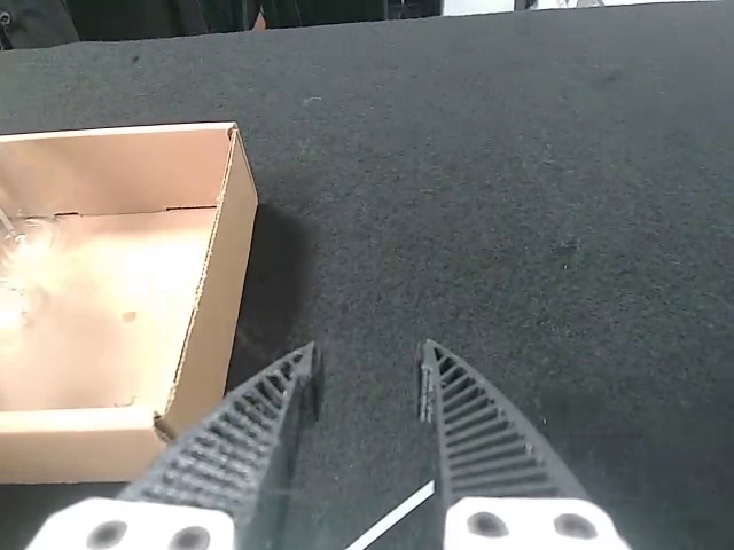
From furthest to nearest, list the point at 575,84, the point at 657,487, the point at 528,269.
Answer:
the point at 575,84, the point at 528,269, the point at 657,487

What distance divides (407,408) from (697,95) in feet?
1.012

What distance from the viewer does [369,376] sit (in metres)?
0.258

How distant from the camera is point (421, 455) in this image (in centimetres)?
23.3

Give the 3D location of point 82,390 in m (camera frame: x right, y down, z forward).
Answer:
(-0.142, 0.063, 0.268)

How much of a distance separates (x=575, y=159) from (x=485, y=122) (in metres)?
0.067

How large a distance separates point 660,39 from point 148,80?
0.413m

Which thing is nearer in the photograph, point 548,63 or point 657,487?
point 657,487

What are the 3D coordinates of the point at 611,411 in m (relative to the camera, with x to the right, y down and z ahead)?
(0.114, 0.065, 0.237)

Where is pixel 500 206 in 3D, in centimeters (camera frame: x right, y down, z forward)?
(8.6, -3.8, 31.9)

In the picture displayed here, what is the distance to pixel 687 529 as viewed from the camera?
8.14 inches

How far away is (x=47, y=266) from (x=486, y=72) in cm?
33.4

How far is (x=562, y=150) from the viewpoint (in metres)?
0.345

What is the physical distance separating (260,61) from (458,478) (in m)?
0.415

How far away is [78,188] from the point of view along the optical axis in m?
0.323

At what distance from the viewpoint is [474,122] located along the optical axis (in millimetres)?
368

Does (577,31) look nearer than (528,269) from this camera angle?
No

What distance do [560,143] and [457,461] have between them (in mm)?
304

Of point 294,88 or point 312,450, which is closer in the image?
point 312,450

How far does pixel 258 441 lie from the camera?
0.097 m

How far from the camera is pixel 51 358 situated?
0.920 feet

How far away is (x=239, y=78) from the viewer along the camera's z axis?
1.390 feet

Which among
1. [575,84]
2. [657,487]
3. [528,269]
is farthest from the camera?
[575,84]
